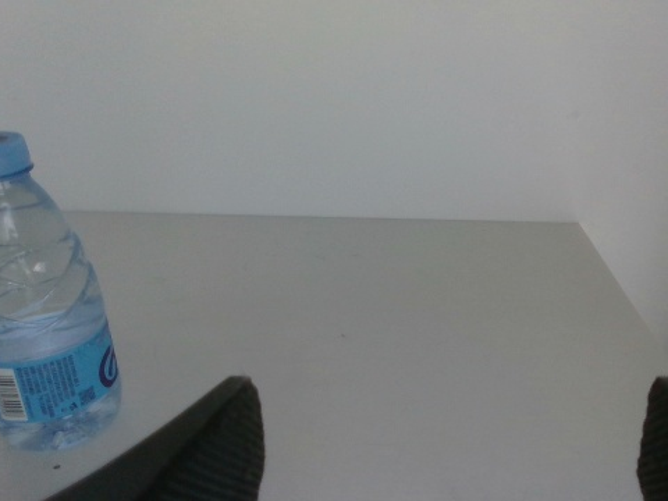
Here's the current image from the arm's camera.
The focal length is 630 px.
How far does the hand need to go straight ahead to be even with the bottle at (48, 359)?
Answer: 171 mm.
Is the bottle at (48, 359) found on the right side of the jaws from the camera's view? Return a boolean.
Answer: False
